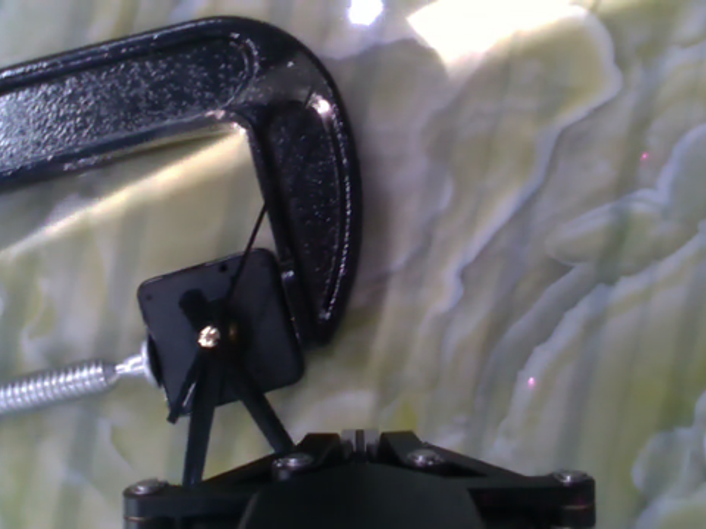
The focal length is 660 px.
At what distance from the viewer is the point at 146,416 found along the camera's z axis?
0.28 metres

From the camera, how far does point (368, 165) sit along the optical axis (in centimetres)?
27.7

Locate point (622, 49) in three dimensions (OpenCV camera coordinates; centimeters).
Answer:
(11.3, -9.0, 27.5)

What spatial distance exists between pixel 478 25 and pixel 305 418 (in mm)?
179

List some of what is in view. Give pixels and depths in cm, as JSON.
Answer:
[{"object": "clock", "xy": [224, 337], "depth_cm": 24.4}, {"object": "black C-clamp", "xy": [119, 102], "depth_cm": 26.1}]

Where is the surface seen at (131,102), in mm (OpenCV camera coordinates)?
(-86, -63, 261)

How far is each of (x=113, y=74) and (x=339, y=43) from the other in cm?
9.0

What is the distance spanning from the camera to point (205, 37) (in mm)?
260

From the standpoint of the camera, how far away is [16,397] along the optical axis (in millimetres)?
263

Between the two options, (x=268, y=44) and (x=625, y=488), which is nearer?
(x=268, y=44)

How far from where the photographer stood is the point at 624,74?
27.5 cm

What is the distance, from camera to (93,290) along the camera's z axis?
0.28 metres

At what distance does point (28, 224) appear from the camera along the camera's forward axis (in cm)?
27.7

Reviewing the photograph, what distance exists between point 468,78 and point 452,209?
0.06 m

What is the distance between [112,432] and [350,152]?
151 millimetres

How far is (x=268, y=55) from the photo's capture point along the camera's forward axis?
25.9 centimetres
